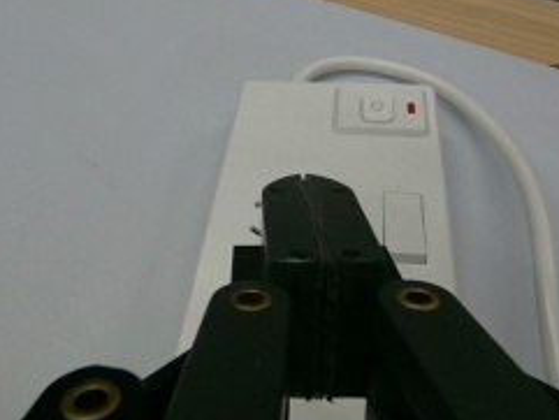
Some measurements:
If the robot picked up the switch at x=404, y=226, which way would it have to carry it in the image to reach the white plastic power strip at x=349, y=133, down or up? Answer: up
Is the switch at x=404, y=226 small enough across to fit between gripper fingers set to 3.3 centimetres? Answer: Yes.
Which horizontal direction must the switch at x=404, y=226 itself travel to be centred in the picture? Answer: left
